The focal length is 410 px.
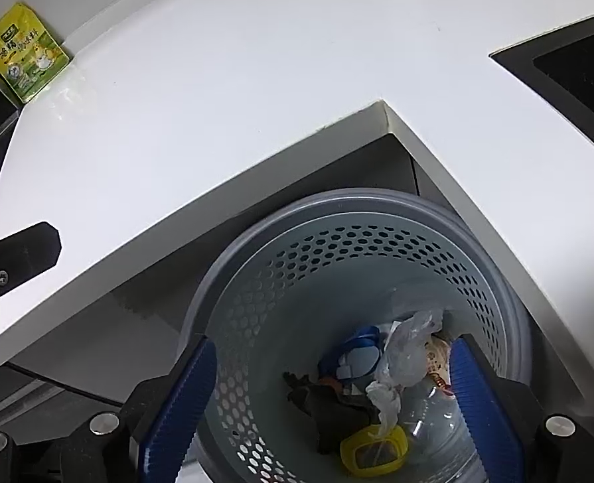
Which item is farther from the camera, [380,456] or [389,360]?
[389,360]

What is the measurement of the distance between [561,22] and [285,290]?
367 millimetres

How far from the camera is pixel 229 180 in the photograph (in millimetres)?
292

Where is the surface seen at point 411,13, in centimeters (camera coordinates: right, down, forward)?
(10.3, -21.5, 33.0)

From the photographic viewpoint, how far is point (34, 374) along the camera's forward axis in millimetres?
415

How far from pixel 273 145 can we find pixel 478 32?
0.199 metres

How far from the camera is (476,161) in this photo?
0.738ft

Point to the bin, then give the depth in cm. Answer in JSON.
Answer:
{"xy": [490, 280], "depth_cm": 25.2}

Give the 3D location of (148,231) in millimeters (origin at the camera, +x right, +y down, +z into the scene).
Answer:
(-114, -8, 300)

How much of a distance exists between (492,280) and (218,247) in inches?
9.08

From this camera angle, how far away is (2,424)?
459 millimetres

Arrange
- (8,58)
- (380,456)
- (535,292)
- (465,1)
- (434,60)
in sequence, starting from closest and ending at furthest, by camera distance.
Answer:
1. (535,292)
2. (434,60)
3. (465,1)
4. (380,456)
5. (8,58)

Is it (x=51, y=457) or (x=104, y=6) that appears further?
(x=104, y=6)

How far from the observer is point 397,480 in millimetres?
342

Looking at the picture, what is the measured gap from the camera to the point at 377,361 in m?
0.495

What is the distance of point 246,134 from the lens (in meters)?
0.310

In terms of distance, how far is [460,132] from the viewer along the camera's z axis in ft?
0.787

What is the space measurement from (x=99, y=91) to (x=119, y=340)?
329 millimetres
